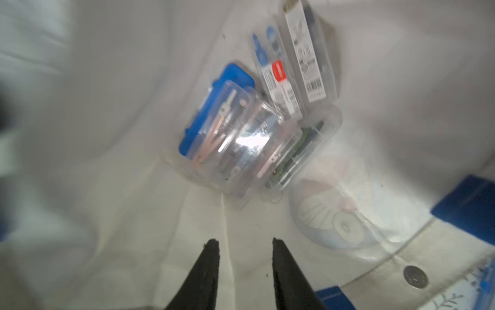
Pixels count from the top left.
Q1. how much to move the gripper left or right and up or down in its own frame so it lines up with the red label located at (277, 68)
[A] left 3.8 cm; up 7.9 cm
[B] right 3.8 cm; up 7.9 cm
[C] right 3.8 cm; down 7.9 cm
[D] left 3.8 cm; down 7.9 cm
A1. B

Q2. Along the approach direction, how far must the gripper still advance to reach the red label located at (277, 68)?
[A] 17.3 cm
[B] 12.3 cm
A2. A

